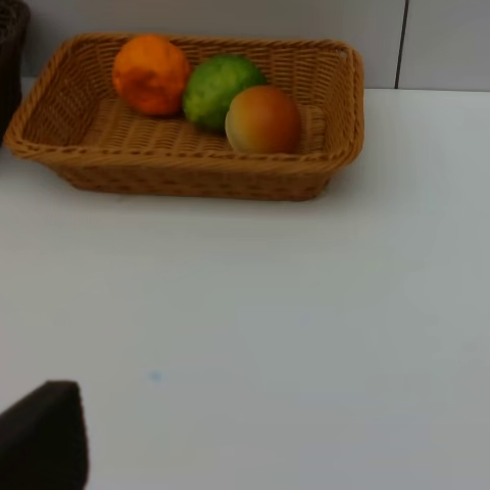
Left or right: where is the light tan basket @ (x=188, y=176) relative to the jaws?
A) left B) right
A

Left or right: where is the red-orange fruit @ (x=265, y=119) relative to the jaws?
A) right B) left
B

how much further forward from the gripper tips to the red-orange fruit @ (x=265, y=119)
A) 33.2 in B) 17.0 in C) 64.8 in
B

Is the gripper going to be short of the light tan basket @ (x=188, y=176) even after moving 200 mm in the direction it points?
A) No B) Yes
B

